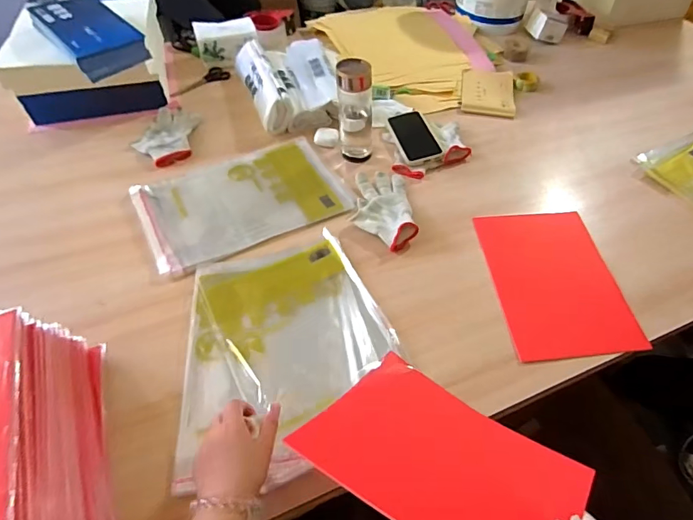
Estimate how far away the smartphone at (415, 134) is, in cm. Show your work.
Edge pixels: (402, 113), (424, 163)
Actual size across the view: about 11.6 cm
Size in the image = sqrt((424 - 402)^2 + (163 - 113)^2) = 55 px
Focal length: about 430 px
Depth = focal length * actual size / size in the image = 430 * 11.6 / 55 = 90.7 cm
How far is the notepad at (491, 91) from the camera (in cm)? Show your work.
Edge pixels: (460, 94), (514, 94)
Actual size across the view: about 13.5 cm
Size in the image = 514 - 460 = 54 px
Depth = focal length * actual size / size in the image = 430 * 13.5 / 54 = 107.5 cm
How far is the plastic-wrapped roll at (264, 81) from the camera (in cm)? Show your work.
Edge pixels: (245, 43), (286, 131)
Actual size across the view: about 22.2 cm
Size in the image = sqrt((286 - 245)^2 + (131 - 43)^2) = 97 px
Depth = focal length * actual size / size in the image = 430 * 22.2 / 97 = 98.4 cm
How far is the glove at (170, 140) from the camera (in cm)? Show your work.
Edge pixels: (196, 115), (155, 166)
Actual size across the view: about 13.5 cm
Size in the image = sqrt((196 - 155)^2 + (166 - 115)^2) = 65 px
Depth = focal length * actual size / size in the image = 430 * 13.5 / 65 = 89.3 cm
